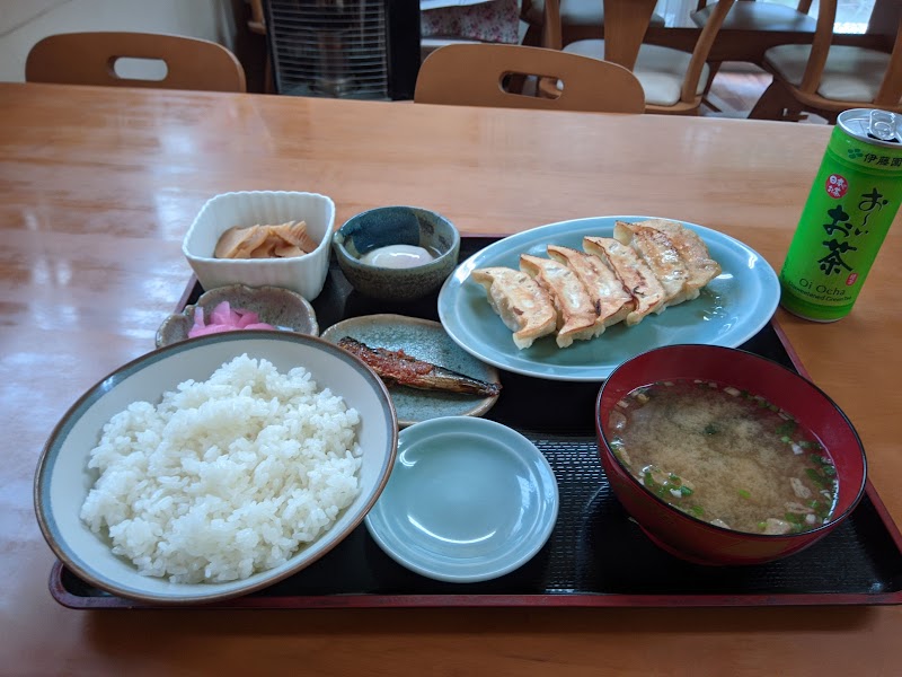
(1) how long the bowl of white rice at column 214, row 466 in real life
[millimetres]
Solution: 175 millimeters
(2) how long the small gray bowl at column 246, row 299 in real life
[millimetres]
Solution: 94 millimeters
(3) how long the white oval plate at column 618, row 342 in real life
[millimetres]
Solution: 219 millimeters
(4) How much jaw opening does the light blue empty saucer require? [millimetres]
Solution: 96 millimeters
(5) Tell which is farther away: the white oval plate at column 618, row 342 or the light blue empty saucer.
Solution: the white oval plate
(6) Tell me: the small gray bowl at column 246, row 299 or the bowl of white rice at column 214, row 466, which is nearer the camera?
Solution: the bowl of white rice
